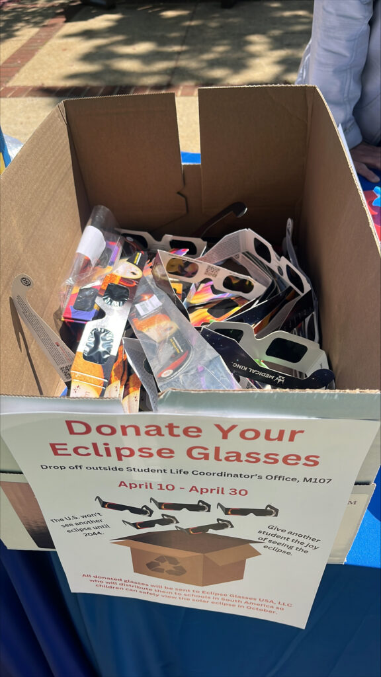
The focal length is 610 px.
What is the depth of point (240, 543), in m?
0.517
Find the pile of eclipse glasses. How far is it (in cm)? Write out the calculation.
Location: (188, 314)
Endpoints: (62, 304), (317, 324)
Apparent size = √((317 − 62)² + (324 − 304)²) = 256 px
True size ≈ 31.0 cm
Depth = focal length × true size / apparent size = 610 × 31.0 / 256 = 73.9 cm
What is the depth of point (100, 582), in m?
0.579
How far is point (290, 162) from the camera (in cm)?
82.1
